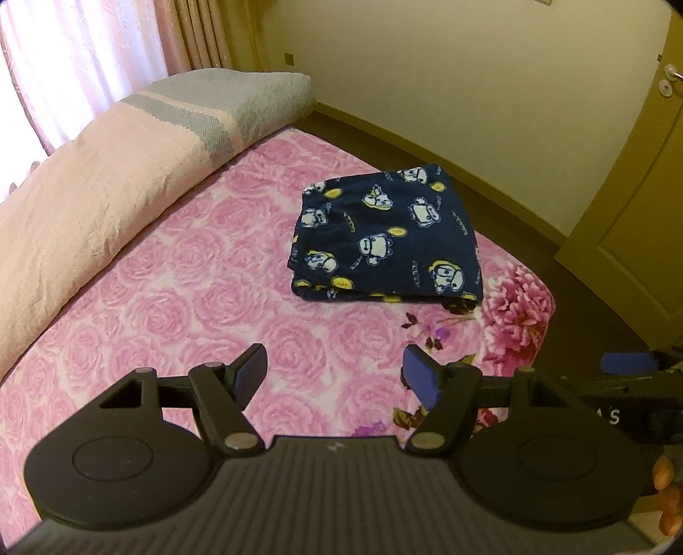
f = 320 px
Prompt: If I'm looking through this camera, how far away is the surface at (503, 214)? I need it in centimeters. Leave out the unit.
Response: 138.3

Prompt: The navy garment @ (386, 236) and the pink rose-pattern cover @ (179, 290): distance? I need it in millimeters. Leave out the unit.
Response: 397

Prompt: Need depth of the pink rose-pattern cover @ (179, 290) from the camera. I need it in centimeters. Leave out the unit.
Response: 55.5

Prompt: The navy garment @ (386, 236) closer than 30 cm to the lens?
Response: No

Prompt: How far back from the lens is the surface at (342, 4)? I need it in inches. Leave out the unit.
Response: 47.0

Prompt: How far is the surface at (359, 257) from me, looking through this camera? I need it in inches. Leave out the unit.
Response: 19.6

